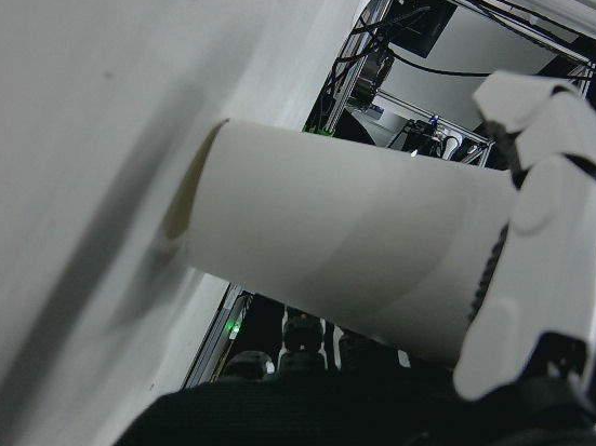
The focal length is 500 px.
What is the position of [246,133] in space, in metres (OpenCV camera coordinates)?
(-0.016, -0.028, 0.157)

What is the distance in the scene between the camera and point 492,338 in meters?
0.077

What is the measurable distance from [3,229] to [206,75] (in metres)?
0.071

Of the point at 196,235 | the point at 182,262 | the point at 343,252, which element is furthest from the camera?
the point at 182,262

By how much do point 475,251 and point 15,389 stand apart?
104mm

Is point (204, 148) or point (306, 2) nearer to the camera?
point (204, 148)

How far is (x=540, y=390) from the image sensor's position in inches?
2.69

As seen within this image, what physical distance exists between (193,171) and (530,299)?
0.359ft

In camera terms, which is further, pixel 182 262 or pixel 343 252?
pixel 182 262

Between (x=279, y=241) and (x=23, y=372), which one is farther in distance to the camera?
(x=279, y=241)

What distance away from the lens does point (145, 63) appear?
9.0 centimetres

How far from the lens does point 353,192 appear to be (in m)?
0.137

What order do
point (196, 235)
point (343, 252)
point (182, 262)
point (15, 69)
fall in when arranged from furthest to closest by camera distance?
1. point (182, 262)
2. point (196, 235)
3. point (343, 252)
4. point (15, 69)

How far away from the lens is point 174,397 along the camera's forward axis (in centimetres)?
9.3

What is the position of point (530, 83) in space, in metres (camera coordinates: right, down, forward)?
(0.047, -0.028, 0.100)

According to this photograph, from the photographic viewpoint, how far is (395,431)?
0.275 ft

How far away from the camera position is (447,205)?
0.415 ft

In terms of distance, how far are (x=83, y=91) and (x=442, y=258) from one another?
0.088 metres

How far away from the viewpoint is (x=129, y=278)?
139 mm

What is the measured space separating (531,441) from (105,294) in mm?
99

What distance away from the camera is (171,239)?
0.167m

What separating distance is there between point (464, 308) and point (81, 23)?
0.102 m

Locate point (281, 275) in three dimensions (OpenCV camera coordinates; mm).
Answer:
(-5, 15, 146)
